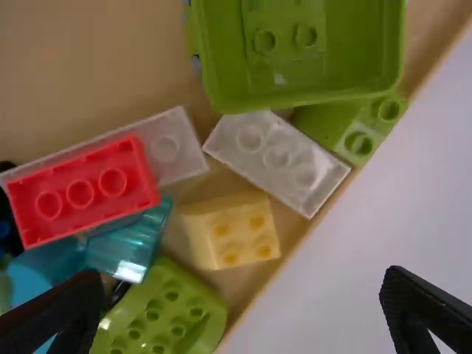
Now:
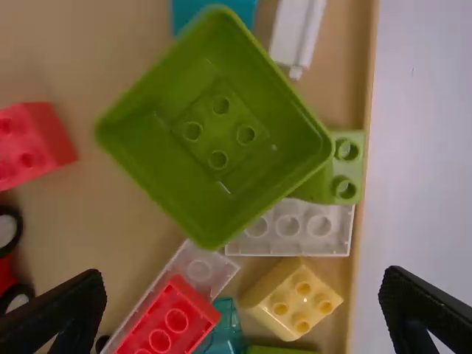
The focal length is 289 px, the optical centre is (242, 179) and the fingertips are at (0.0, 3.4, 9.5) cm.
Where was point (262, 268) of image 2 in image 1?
[223, 189]
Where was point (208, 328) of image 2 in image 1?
[142, 206]
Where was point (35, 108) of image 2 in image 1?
out of view
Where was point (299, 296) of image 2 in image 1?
[247, 227]
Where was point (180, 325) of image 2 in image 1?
[113, 188]
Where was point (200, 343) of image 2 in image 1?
[124, 216]
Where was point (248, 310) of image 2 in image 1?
[185, 218]
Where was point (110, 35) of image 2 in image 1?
out of view
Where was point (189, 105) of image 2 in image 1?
out of view
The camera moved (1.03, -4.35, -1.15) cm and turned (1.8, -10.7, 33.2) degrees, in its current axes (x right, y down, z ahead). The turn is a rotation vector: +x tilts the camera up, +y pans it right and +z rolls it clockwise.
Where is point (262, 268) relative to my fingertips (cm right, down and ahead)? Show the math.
Match in image 1: (223, 189)
Lens distortion: small
Without the rotation = (223, 189) rotated by (-1.8, 10.7, -33.2) degrees = (285, 191)
Shift in y = 191 − 268 = -77 px
Pixels from centre = 191 − 179 = 12 px
Depth = (focal length × move down − pixels from centre × move ahead) ÷ shift = (289 × (-4.35) − 12 × (-1.15)) ÷ (-77) = (-1257.15 − (-13.8)) ÷ (-77) = -1243.35 ÷ (-77) = 16.1 cm
Right of the camera = (x − centre x) × depth ÷ focal length = (262 − 242) × 16.1 ÷ 289 = 1.1 cm
Down from the camera = (y − centre y) × depth ÷ focal length = (268 − 179) × 16.1 ÷ 289 = 5.0 cm
From the fingertips = (right, down, depth) − fingertips = (1.1, 5.0, 16.1) − (0.0, 3.4, 9.5) = (1.1, 1.6, 6.6) cm
Between the fingers? no
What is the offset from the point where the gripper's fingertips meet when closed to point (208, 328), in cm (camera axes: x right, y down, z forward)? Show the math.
Match in image 1: (142, 206)
Lens distortion: small
Without the rotation = (142, 206) rotated by (-1.8, 10.7, -33.2) degrees = (228, 247)
Shift in y = 247 − 328 = -81 px
Pixels from centre = 247 − 179 = 68 px
Depth = (focal length × move down − pixels from centre × move ahead) ÷ shift = (289 × (-4.35) − 68 × (-1.15)) ÷ (-81) = (-1257.15 − (-78.2)) ÷ (-81) = -1178.95 ÷ (-81) = 14.6 cm
Right of the camera = (x − centre x) × depth ÷ focal length = (208 − 242) × 14.6 ÷ 289 = -1.7 cm
Down from the camera = (y − centre y) × depth ÷ focal length = (328 − 179) × 14.6 ÷ 289 = 7.5 cm
From the fingertips = (right, down, depth) − fingertips = (-1.7, 7.5, 14.6) − (0.0, 3.4, 9.5) = (-1.7, 4.1, 5.1) cm
Between the fingers? no
